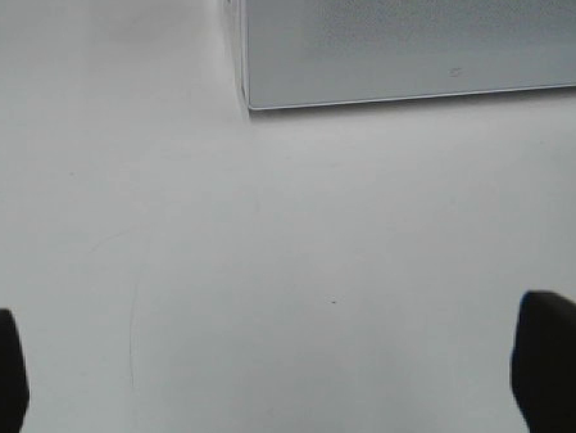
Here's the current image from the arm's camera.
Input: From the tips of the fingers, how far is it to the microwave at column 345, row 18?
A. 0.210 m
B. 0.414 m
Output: B
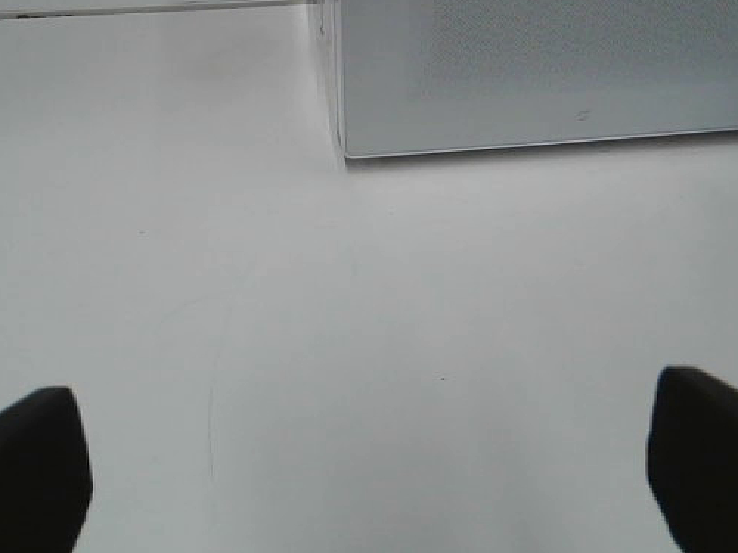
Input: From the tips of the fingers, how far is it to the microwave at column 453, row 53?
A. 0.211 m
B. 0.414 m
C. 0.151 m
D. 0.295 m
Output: B
